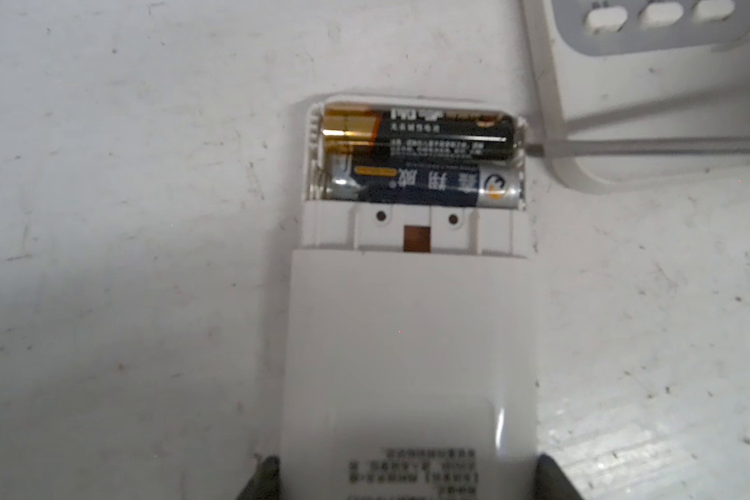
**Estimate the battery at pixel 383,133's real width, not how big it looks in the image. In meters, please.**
About 0.012 m

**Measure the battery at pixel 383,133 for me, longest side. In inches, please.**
About 1.8 in

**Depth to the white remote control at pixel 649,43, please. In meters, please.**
About 0.099 m

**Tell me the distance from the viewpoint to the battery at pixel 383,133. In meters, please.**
About 0.101 m

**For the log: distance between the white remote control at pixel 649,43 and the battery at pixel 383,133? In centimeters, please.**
About 6.5 cm

